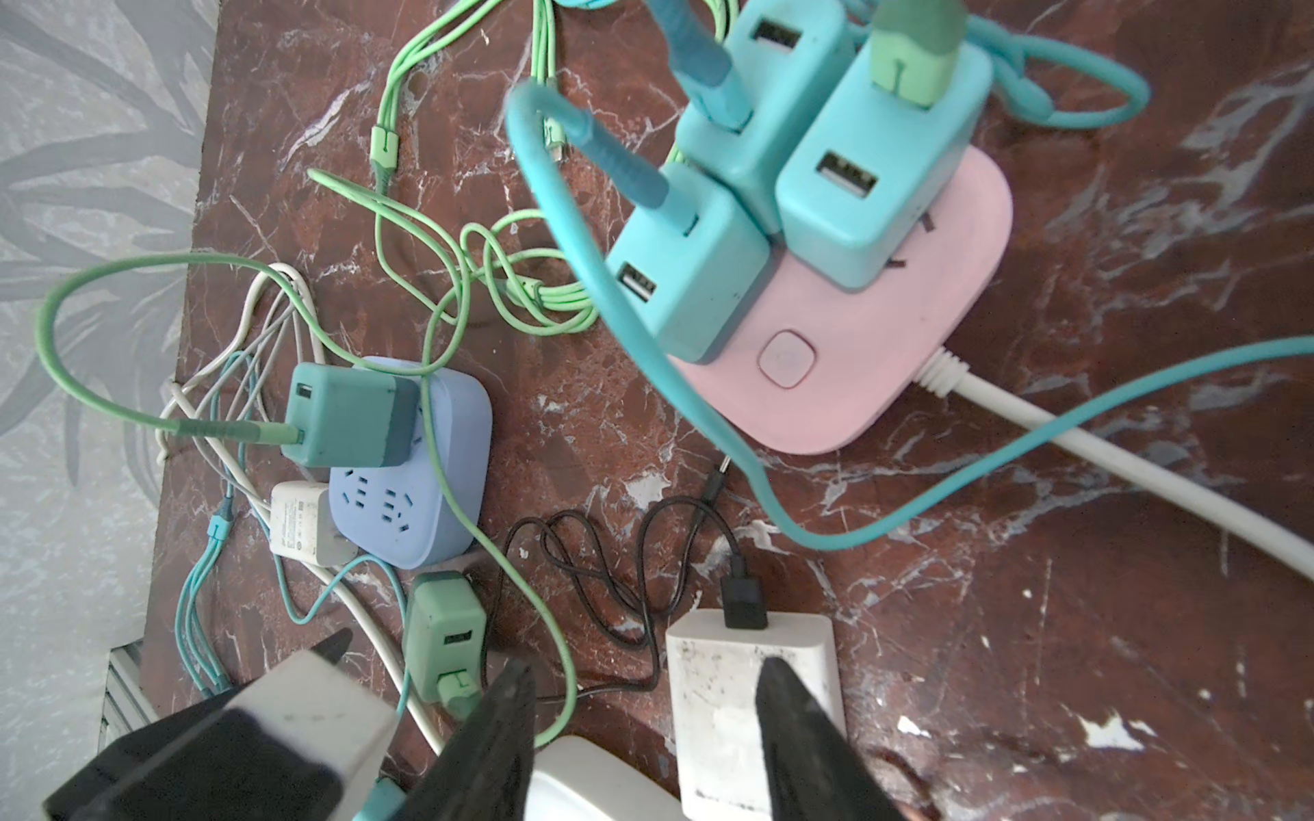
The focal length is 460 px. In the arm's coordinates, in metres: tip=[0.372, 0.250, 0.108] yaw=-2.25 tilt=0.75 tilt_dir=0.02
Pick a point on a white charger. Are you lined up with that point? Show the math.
White charger: pixel (714, 657)
Going straight down, the gripper lands at: (750, 584)
Error right in the image ≈ -0.009 m
Error up in the image ≈ -0.020 m
Image right, in the arm's axes = (cos(yaw), sin(yaw)) = (cos(-2.25), sin(-2.25)) = (-0.628, -0.778)
Image up, in the arm's axes = (-sin(yaw), cos(yaw)) = (0.778, -0.628)
Move = error right * image right + error up * image up = -0.009 * (-0.628, -0.778) + (-0.020) * (0.778, -0.628) = (-0.010, 0.020) m
Target = tip + move = (0.372, 0.250) + (-0.010, 0.020) = (0.362, 0.270) m
Distance to move = sqrt((-0.010)^2 + 0.020^2) = 0.022 m
Lined up (within 0.02 m)? 0.022 >= 0.02, so no
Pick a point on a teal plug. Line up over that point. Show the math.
Teal plug: pixel (690, 278)
Going straight down, the gripper lands at: (750, 584)
Error right in the image ≈ 0.006 m (measured in the arm's xy plane; from this camera angle, the point appears left of the landing spot)
Error up in the image ≈ 0.083 m
Image right, in the arm's axes = (cos(yaw), sin(yaw)) = (cos(-2.25), sin(-2.25)) = (-0.628, -0.778)
Image up, in the arm's axes = (-sin(yaw), cos(yaw)) = (0.778, -0.628)
Move = error right * image right + error up * image up = 0.006 * (-0.628, -0.778) + 0.083 * (0.778, -0.628) = (0.061, -0.057) m
Target = tip + move = (0.372, 0.250) + (0.061, -0.057) = (0.433, 0.193) m
Distance to move = sqrt(0.061^2 + (-0.057)^2) = 0.083 m
Already lined up (within 0.02 m)? 0.083 >= 0.02, so no
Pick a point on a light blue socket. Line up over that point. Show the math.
Light blue socket: pixel (905, 144)
Going straight down, the gripper lands at: (750, 584)
Error right in the image ≈ 0.053 m
Error up in the image ≈ 0.100 m
Image right, in the arm's axes = (cos(yaw), sin(yaw)) = (cos(-2.25), sin(-2.25)) = (-0.628, -0.778)
Image up, in the arm's axes = (-sin(yaw), cos(yaw)) = (0.778, -0.628)
Move = error right * image right + error up * image up = 0.053 * (-0.628, -0.778) + 0.100 * (0.778, -0.628) = (0.045, -0.104) m
Target = tip + move = (0.372, 0.250) + (0.045, -0.104) = (0.417, 0.146) m
Distance to move = sqrt(0.045^2 + (-0.104)^2) = 0.113 m
Already lined up (within 0.02 m)? 0.113 >= 0.02, so no
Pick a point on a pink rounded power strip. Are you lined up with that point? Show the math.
Pink rounded power strip: pixel (823, 352)
Going straight down, the gripper lands at: (750, 584)
Error right in the image ≈ 0.029 m
Error up in the image ≈ 0.072 m
Image right, in the arm's axes = (cos(yaw), sin(yaw)) = (cos(-2.25), sin(-2.25)) = (-0.628, -0.778)
Image up, in the arm's axes = (-sin(yaw), cos(yaw)) = (0.778, -0.628)
Move = error right * image right + error up * image up = 0.029 * (-0.628, -0.778) + 0.072 * (0.778, -0.628) = (0.038, -0.068) m
Target = tip + move = (0.372, 0.250) + (0.038, -0.068) = (0.410, 0.182) m
Distance to move = sqrt(0.038^2 + (-0.068)^2) = 0.078 m
Lined up (within 0.02 m)? 0.078 >= 0.02, so no
